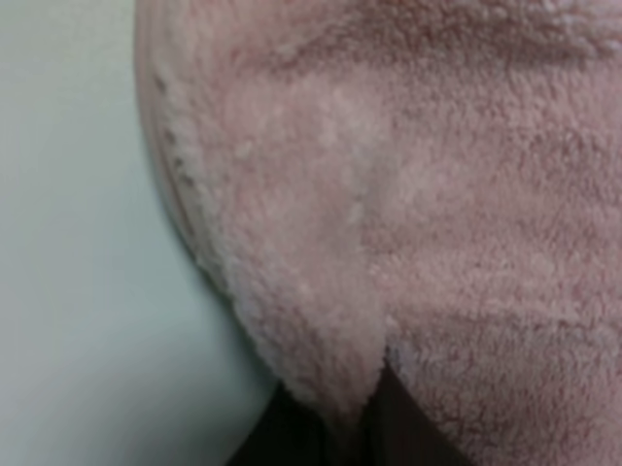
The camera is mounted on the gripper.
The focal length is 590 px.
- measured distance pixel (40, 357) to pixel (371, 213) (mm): 65
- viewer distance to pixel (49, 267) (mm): 105
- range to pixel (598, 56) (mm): 102
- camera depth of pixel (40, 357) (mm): 108
